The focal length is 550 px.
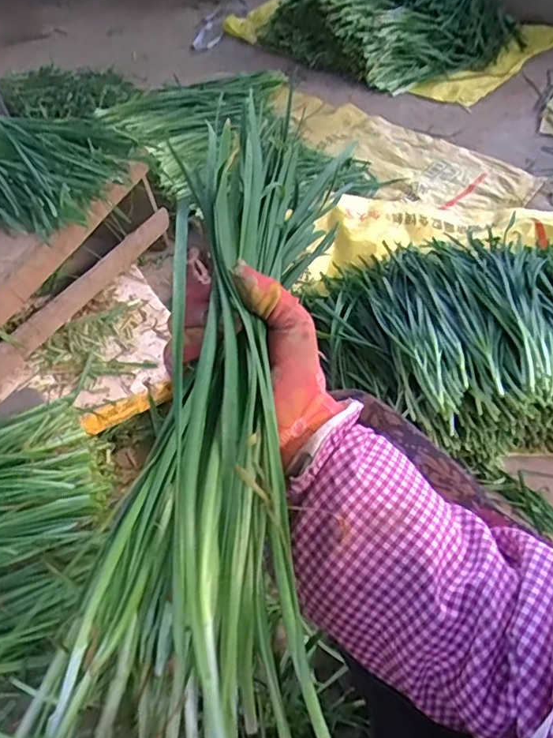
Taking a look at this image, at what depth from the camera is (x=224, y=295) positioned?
31.2 cm

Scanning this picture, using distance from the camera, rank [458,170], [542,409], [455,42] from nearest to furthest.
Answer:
[542,409] → [458,170] → [455,42]

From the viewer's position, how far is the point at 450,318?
2.604 ft

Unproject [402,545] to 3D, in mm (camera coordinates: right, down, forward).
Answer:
(72, 101, 313)

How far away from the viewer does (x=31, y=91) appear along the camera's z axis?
1.512 metres

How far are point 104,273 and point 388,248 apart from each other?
1.673ft

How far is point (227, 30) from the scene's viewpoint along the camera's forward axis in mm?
1724

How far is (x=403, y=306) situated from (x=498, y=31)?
3.238 ft

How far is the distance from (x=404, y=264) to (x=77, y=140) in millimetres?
586

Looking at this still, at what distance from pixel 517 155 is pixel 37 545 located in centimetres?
129.2

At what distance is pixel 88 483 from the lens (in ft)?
1.639

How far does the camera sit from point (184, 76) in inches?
62.95

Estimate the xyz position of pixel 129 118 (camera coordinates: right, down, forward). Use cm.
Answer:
(-31.6, -53.9, 116.8)

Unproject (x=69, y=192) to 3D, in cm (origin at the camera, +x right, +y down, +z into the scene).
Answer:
(-31.7, -27.0, 83.1)

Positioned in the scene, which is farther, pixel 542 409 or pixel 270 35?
pixel 270 35

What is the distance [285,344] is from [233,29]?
1.738 m

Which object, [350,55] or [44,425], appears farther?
[350,55]

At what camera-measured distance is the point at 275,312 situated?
340 millimetres

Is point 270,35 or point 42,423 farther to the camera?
point 270,35

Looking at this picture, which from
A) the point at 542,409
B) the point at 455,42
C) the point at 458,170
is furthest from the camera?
the point at 455,42

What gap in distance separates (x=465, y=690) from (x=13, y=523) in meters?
0.381

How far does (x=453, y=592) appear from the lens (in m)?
0.308

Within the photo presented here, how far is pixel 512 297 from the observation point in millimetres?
783
